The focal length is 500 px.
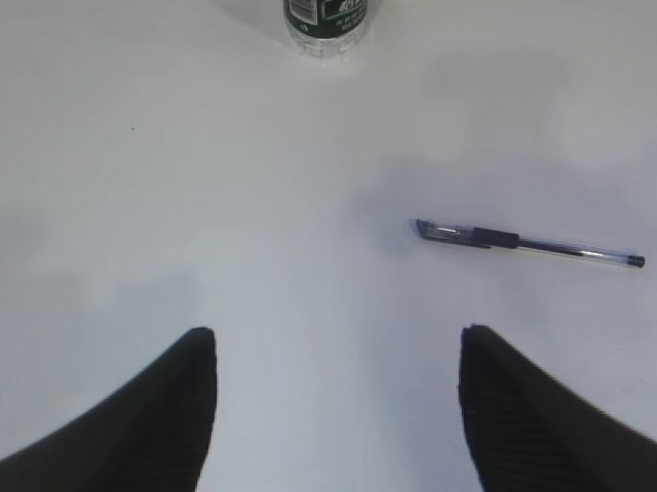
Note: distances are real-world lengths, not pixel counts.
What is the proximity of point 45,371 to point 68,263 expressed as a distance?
69 millimetres

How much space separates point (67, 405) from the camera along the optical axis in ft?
1.039

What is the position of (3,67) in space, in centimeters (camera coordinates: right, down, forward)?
(-24.2, -12.1, 37.8)

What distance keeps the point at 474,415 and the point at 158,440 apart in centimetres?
6.4

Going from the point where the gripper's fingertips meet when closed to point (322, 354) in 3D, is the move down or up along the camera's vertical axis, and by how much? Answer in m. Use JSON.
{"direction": "down", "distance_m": 0.049}

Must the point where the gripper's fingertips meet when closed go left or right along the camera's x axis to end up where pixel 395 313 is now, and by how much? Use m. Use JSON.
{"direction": "right", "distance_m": 0.041}

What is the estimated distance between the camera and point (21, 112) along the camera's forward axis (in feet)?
1.209

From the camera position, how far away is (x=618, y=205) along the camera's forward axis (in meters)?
0.350

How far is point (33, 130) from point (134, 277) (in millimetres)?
135

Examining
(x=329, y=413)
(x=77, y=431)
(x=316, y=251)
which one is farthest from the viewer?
(x=316, y=251)

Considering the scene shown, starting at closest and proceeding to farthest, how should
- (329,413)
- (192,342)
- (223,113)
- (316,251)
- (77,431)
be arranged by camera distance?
(77,431) → (192,342) → (329,413) → (316,251) → (223,113)

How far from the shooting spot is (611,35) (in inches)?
15.14

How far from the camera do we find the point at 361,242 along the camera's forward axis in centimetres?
34.3

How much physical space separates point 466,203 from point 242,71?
7.49 inches

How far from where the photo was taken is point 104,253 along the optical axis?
1.121 feet

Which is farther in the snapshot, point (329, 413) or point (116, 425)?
point (329, 413)

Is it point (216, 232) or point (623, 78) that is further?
point (623, 78)

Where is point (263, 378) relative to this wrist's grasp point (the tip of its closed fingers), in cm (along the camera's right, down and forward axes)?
(-4.4, 6.3, 20.0)

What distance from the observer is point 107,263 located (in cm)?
34.0

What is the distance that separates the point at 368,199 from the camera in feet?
1.153

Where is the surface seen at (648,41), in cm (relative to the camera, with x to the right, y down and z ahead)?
(24.0, -14.2, 38.3)

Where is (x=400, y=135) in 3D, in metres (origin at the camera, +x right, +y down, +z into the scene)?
(0.052, -0.067, 0.364)

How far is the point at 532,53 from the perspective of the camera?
14.99 inches

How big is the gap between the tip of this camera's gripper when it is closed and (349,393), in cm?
21.0

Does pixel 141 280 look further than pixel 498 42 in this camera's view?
No

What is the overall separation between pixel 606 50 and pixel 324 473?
0.358 meters

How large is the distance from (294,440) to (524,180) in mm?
231
